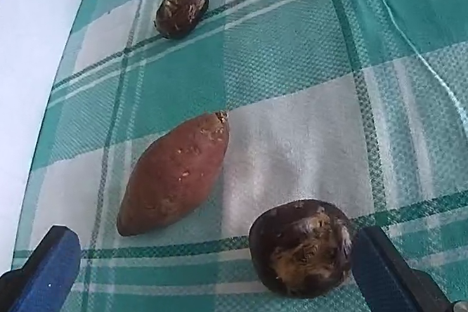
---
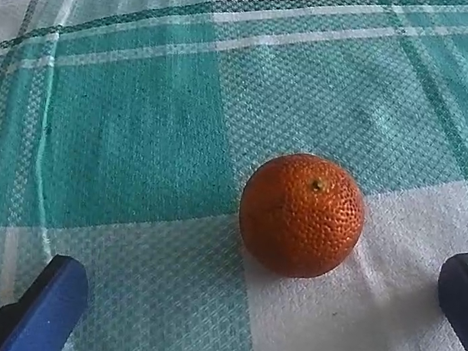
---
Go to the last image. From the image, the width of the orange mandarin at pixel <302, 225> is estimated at 31 millimetres.
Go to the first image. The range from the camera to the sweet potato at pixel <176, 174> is 184 millimetres.
